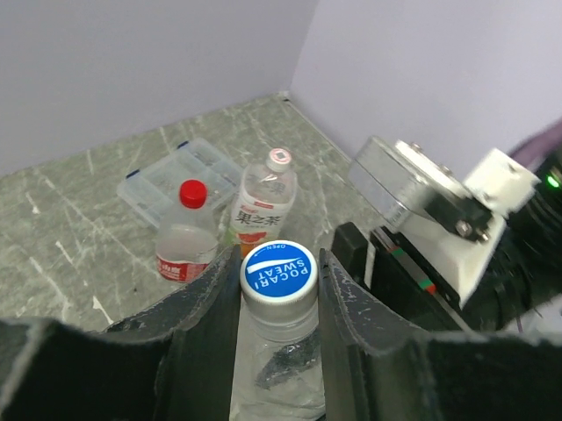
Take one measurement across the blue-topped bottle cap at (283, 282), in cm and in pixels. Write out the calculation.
Physical size ≈ 2.2 cm
Opposite edges: (241, 282), (316, 282)
Size in pixels = 316 − 241 = 75 px
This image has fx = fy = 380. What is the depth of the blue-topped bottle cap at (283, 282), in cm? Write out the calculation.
Distance from the camera = focal length × physical size / size in pixels = 380 × 2.2 / 75 = 11.1 cm
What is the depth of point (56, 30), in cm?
51.9
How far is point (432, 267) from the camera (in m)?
0.187
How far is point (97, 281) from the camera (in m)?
0.563
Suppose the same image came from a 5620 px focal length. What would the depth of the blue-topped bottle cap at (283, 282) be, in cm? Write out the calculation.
Distance from the camera = focal length × physical size / size in pixels = 5620 × 2.2 / 75 = 164.9 cm
